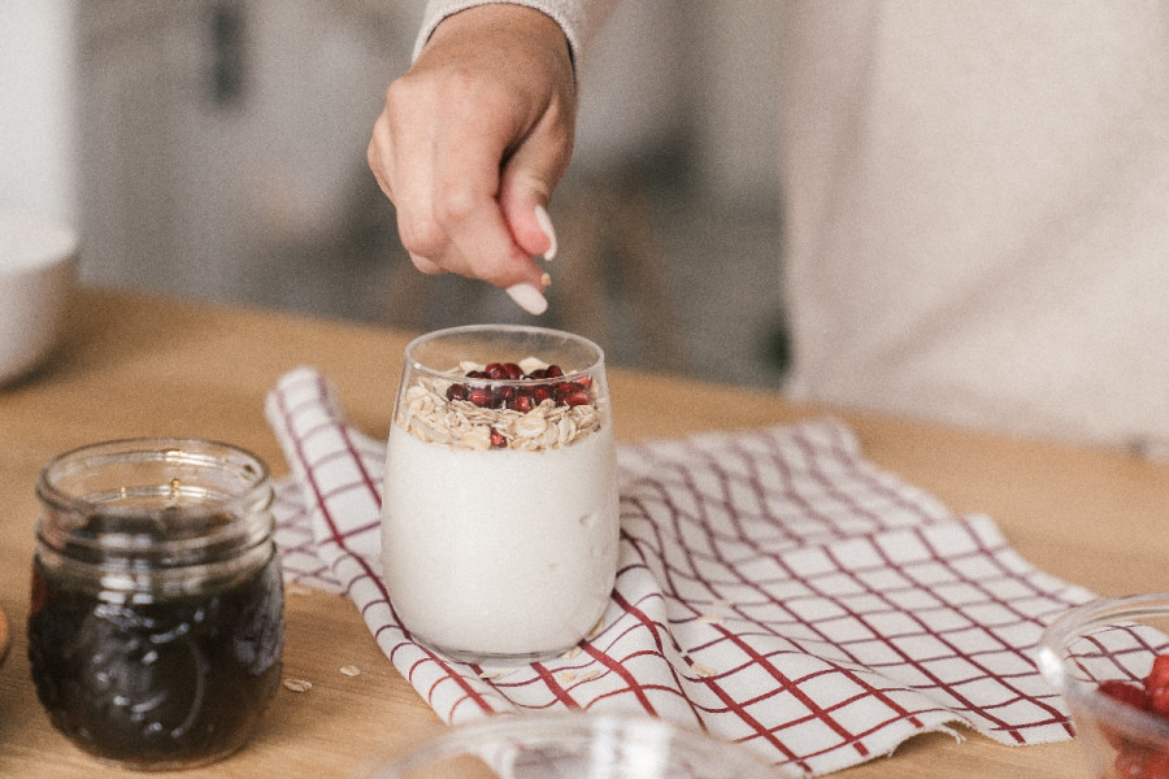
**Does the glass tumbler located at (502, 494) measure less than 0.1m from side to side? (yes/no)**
yes

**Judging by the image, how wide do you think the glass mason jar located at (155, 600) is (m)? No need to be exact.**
approx. 0.08m

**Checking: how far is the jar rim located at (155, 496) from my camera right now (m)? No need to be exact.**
approx. 0.66m

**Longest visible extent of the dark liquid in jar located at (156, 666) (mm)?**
approx. 76mm

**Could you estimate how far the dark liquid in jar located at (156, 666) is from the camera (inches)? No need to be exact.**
approx. 23in

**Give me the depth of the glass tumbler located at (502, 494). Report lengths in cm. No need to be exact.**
approx. 66cm

